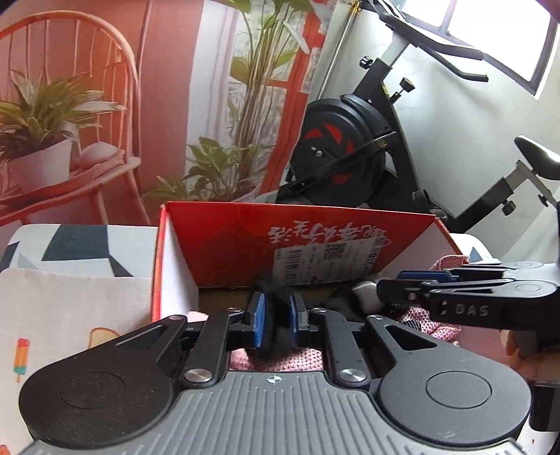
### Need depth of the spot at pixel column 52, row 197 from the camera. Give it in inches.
about 15 inches

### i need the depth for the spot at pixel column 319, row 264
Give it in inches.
about 11 inches

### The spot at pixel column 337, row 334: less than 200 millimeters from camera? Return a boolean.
true

